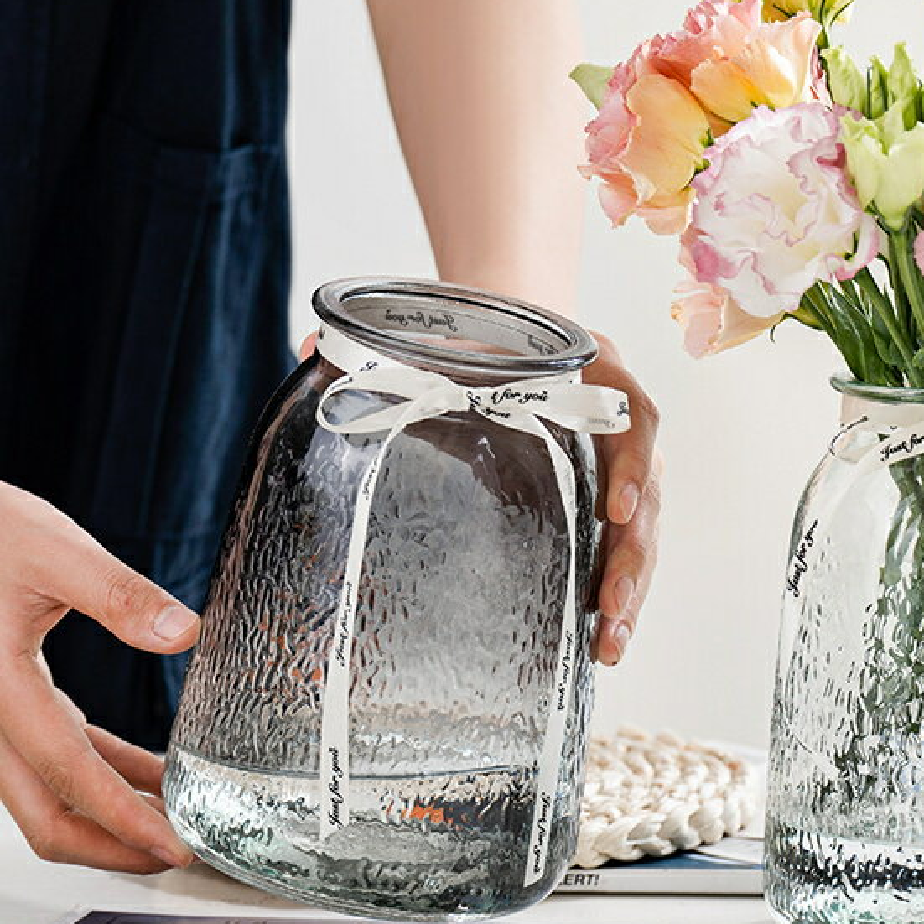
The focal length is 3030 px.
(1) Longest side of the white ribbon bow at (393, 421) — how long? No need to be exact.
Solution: 16 centimeters
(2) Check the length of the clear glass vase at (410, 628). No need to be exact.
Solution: 20 centimeters
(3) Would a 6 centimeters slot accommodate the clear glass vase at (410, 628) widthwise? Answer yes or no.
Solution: no
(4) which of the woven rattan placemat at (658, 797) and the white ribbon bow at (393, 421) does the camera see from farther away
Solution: the woven rattan placemat
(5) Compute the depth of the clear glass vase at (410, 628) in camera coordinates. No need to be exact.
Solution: 98 centimeters
